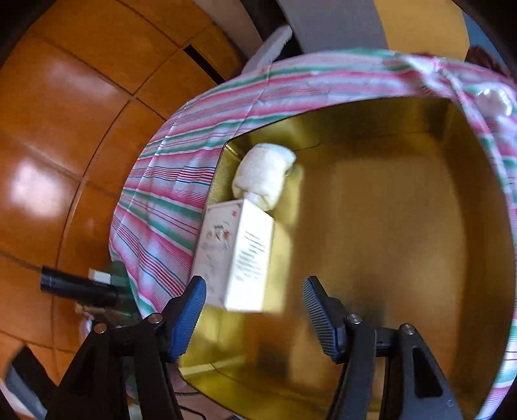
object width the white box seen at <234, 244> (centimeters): 7
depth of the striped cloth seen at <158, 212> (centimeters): 35
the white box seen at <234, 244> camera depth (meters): 0.16
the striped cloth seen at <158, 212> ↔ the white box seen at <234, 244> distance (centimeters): 26
